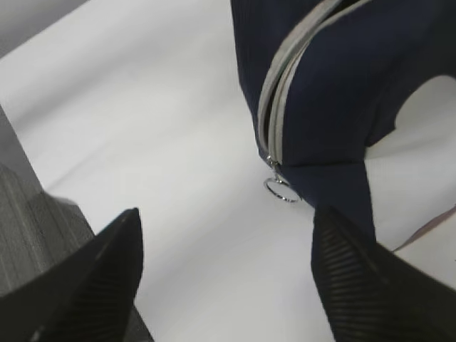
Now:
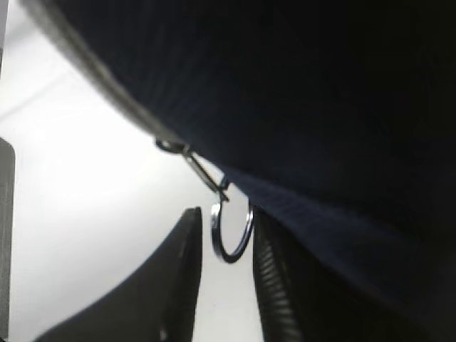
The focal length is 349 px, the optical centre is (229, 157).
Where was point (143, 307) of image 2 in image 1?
on the gripper
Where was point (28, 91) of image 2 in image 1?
[62, 161]
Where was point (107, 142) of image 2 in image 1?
[154, 184]
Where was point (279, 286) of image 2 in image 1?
on the gripper
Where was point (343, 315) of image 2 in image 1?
on the gripper
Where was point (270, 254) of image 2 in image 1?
on the gripper
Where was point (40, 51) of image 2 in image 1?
[58, 131]
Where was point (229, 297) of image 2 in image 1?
[272, 246]
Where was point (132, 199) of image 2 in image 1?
[188, 214]
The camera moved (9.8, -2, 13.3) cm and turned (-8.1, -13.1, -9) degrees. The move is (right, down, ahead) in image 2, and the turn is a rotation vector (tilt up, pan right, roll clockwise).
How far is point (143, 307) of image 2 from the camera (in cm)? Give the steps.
Same point in image 1: it moves with the camera, so can't triangulate
Depth by eye ≈ 6.6 cm
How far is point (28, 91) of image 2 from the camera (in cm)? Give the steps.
Same point in image 1: (62, 161)
Lens distortion: small
Corrected for the turn = (62, 161) rotated by (8.1, 13.1, 9) degrees = (155, 94)
Shift in x = 155 - 28 = 127 px
Pixels from centre = 155 - 229 = -74 px
Depth = (focal length · move right - pixels from centre · move ahead) / shift = (349 · 9.8 - (-74) · 13.3) / 127 = (3420.2 - (-984.2)) / 127 = 4404.4 / 127 = 34.7 cm
